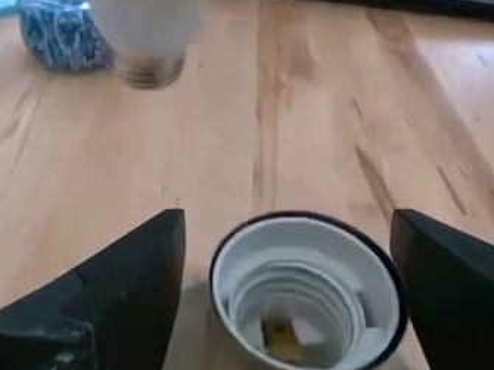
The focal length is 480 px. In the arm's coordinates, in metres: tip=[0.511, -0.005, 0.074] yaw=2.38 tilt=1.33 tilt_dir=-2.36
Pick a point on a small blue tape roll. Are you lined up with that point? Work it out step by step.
Small blue tape roll: pixel (65, 43)
Going straight down, the gripper lands at: (291, 249)
Offset right in the picture ≈ -0.115 m
Offset up in the picture ≈ 0.181 m
Picture right, in the arm's axes = (cos(yaw), sin(yaw)) = (cos(2.38), sin(2.38)) = (-0.724, 0.690)
Picture up, in the arm's axes = (-sin(yaw), cos(yaw)) = (-0.690, -0.724)
Move = offset right × picture right + offset up × picture up = -0.115 × (-0.724, 0.690) + 0.181 × (-0.690, -0.724) = (-0.042, -0.210) m
Goal = tip + move = (0.511, -0.005) + (-0.042, -0.210) = (0.469, -0.215) m
Distance to move = √((-0.042)² + (-0.210)²) = 0.214 m
Lined up (within 0.02 m)? 0.214 ≥ 0.02, so no
